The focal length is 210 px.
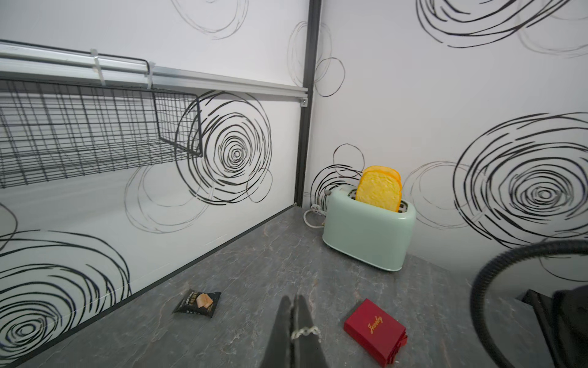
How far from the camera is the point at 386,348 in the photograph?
0.360 metres

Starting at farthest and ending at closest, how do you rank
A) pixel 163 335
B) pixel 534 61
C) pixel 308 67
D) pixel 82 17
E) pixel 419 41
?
pixel 308 67
pixel 419 41
pixel 534 61
pixel 163 335
pixel 82 17

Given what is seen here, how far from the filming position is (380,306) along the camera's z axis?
18.07 inches

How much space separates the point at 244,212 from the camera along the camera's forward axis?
0.685 m

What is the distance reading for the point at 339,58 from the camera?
66.1 centimetres

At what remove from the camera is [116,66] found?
31.9 centimetres

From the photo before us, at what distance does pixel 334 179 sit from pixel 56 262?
2.426 ft

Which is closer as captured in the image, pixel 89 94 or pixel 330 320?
pixel 89 94

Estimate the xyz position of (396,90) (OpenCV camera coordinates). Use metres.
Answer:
(0.297, -0.256, 0.588)

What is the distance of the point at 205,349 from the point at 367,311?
0.315 metres

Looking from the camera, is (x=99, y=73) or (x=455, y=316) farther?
(x=455, y=316)

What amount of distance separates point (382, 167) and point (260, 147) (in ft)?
1.224

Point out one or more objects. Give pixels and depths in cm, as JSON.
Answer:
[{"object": "snack packet", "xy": [197, 302], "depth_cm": 42.1}, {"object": "red jewelry box", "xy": [375, 329], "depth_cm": 38.8}, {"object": "toaster", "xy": [369, 229], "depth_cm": 52.7}]

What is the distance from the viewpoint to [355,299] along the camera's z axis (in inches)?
18.51

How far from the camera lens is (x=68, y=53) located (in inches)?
10.77

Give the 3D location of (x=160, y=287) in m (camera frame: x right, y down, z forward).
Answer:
(-0.298, 0.216, 0.467)

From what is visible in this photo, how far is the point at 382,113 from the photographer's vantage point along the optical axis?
0.625 meters

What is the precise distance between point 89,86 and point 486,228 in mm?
897
